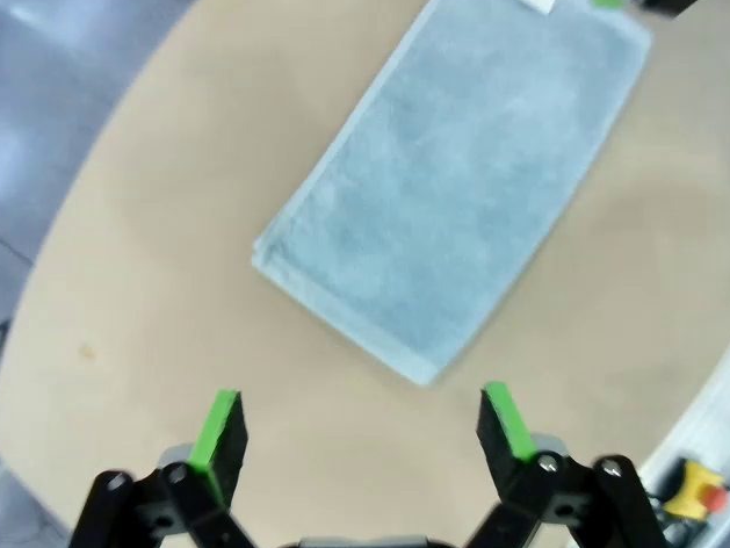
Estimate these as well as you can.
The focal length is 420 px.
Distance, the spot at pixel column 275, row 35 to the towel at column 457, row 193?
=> 19.0 centimeters or so.
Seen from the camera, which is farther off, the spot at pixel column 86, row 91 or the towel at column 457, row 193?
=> My answer is the spot at pixel column 86, row 91.
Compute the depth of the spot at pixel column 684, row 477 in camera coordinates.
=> It's roughly 43.9 centimeters from the lens.
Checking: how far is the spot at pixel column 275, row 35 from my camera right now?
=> Close to 29.3 centimeters.
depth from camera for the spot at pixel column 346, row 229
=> Maybe 30.7 centimeters.
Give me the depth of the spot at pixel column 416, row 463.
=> About 32.7 centimeters.
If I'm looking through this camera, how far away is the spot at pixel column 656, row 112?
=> 28.6 centimeters, roughly.
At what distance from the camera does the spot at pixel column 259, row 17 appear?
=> It's 29.2 centimeters away.
